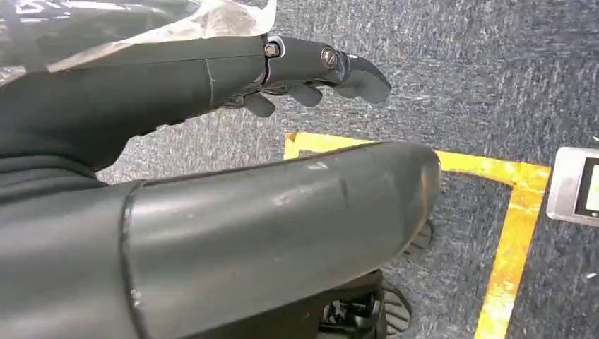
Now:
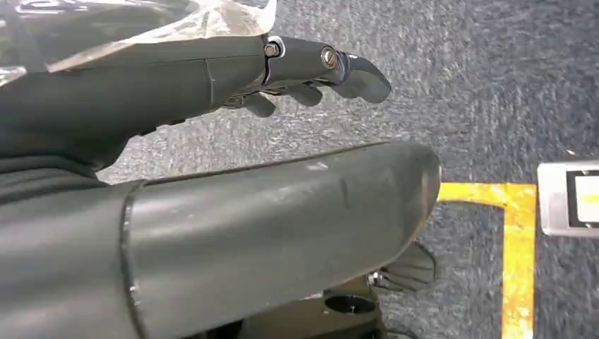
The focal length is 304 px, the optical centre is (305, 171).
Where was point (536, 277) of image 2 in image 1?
[529, 256]
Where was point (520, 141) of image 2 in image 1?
[545, 121]
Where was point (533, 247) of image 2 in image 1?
[533, 228]
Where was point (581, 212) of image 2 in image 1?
[590, 201]
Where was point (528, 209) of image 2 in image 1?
[536, 190]
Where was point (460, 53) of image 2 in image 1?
[503, 15]
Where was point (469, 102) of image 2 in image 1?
[500, 71]
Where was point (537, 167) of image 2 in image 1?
[557, 149]
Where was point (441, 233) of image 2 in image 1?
[444, 203]
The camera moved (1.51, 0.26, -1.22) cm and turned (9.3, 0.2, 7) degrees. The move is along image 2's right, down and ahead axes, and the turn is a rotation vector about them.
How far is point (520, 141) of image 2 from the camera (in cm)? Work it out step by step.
Match in image 1: (545, 121)
Lens distortion: small
Corrected for the turn = (545, 121) rotated by (-9.3, -0.2, -7) degrees = (534, 143)
Disparity in x = 534 - 520 = 14 px
Pixels from centre = 534 - 305 = 229 px
Depth = (focal length × move right - pixels from centre × move ahead) / disparity = (304 × 1.51 - 229 × (-1.22)) / 14 = (459.04 - (-279.38)) / 14 = 738.42 / 14 = 52.7 cm
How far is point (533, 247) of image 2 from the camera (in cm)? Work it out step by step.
Match in image 1: (533, 228)
Lens distortion: small
Corrected for the turn = (533, 228) rotated by (-9.3, -0.2, -7) degrees = (548, 251)
Disparity in x = 548 - 533 = 15 px
Pixels from centre = 548 - 305 = 243 px
Depth = (focal length × move right - pixels from centre × move ahead) / disparity = (304 × 1.51 - 243 × (-1.22)) / 15 = (459.04 - (-296.46)) / 15 = 755.5 / 15 = 50.4 cm
